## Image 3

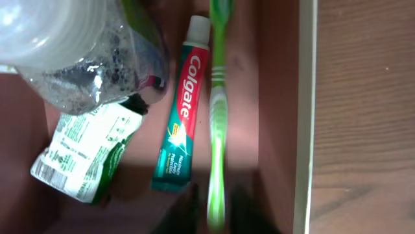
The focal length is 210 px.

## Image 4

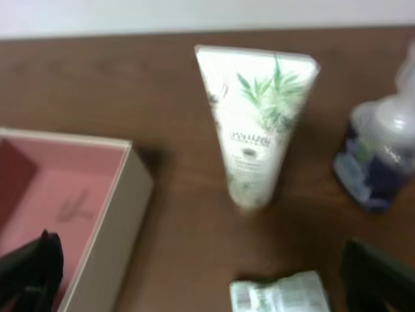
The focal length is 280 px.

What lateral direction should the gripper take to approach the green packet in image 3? left
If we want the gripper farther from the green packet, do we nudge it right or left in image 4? left
